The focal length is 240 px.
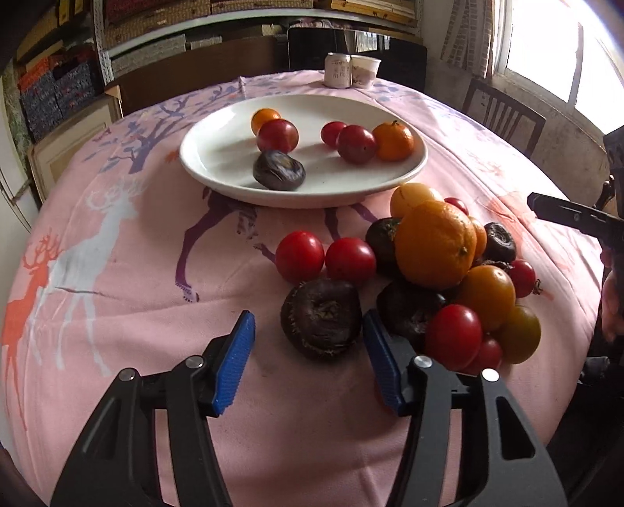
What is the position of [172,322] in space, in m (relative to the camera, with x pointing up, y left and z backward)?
(-0.041, 0.085, -0.127)

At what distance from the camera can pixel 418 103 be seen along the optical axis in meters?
0.40

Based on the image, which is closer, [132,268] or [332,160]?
[132,268]

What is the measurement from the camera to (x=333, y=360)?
0.12 m

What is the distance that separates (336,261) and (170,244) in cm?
13.0

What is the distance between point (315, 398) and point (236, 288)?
82mm

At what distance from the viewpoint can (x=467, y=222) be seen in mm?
101

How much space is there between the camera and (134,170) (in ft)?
0.79

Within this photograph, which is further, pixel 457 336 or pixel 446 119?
pixel 446 119

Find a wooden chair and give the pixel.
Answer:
(503, 117)

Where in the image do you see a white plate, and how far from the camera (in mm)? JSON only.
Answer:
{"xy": [218, 156], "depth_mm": 226}

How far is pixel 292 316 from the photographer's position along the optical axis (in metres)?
0.12

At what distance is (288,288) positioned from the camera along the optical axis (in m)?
0.15

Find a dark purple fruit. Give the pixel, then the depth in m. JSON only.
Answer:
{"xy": [320, 324], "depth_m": 0.111}

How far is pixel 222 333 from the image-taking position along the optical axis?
12.6 cm

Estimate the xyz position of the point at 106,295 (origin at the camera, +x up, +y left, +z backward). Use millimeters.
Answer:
(-30, 155, -133)

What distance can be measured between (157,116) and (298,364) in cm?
55.8

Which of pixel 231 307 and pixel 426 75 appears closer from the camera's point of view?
pixel 231 307

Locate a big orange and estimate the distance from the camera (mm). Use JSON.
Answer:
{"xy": [435, 242], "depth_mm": 98}

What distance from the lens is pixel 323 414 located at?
0.326ft

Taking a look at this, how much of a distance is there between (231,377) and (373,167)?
8.42 inches
